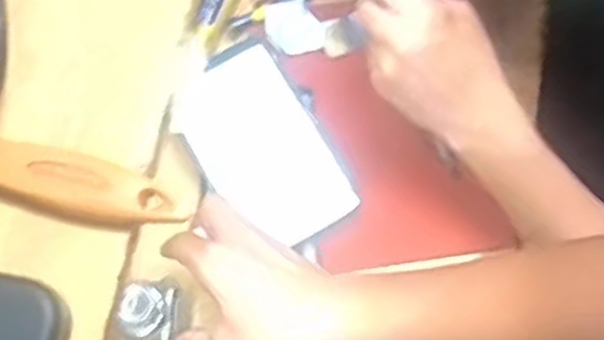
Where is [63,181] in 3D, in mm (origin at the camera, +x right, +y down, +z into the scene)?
(-89, 4, 305)

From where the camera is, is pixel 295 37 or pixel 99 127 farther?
pixel 295 37

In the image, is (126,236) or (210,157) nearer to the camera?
(126,236)

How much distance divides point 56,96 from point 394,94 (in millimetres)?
325

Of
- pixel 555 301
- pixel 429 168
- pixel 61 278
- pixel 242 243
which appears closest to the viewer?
pixel 61 278

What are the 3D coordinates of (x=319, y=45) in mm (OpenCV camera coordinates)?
(16, -112, 744)

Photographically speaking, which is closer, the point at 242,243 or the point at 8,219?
the point at 8,219

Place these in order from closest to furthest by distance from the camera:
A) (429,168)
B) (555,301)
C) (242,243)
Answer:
(555,301) → (242,243) → (429,168)

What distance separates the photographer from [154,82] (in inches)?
12.98

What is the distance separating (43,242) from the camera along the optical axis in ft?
1.025

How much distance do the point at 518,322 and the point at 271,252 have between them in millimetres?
173

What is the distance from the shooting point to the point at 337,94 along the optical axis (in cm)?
72.3

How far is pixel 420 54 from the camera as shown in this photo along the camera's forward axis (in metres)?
0.572

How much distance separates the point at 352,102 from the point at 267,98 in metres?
0.074

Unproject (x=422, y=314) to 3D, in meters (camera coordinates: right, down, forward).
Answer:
(0.067, 0.080, 0.457)

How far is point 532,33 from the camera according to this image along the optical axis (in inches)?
30.01

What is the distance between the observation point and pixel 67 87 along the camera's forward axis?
32.9 centimetres

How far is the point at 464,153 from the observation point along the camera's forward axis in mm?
623

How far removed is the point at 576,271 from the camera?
407 millimetres

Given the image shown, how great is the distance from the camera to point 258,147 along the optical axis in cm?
71.1

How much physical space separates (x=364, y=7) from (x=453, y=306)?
9.81 inches

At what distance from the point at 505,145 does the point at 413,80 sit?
84 mm

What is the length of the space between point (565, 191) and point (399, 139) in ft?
0.474
